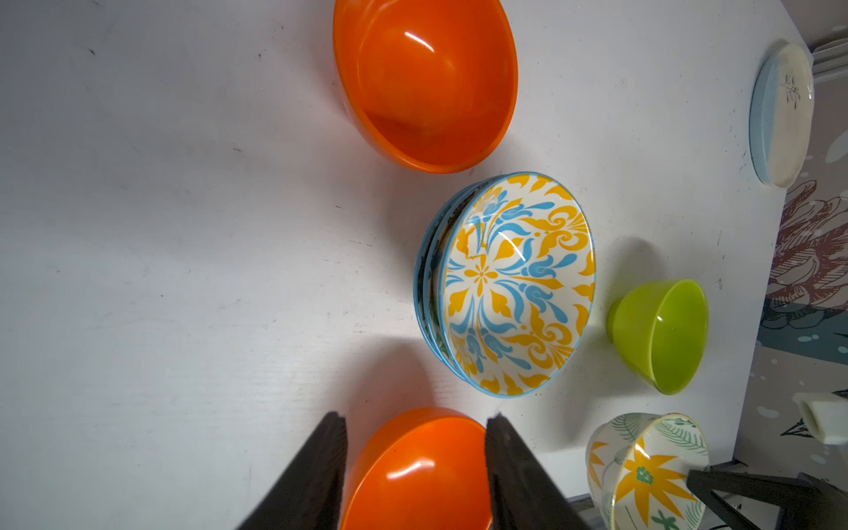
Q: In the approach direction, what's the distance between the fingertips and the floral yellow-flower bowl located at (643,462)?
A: Approximately 11.7 cm
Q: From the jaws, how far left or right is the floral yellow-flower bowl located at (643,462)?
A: Right: 22.5 cm
